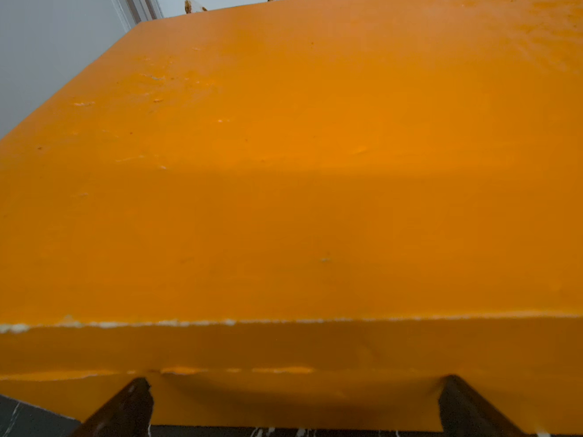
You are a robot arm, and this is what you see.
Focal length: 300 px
Question: What's the hand-relative offset to the orange shoebox at [342, 173] in centimetres? Number only. Count right and up and forward as positive.
Answer: +1.4, +5.9, +2.8

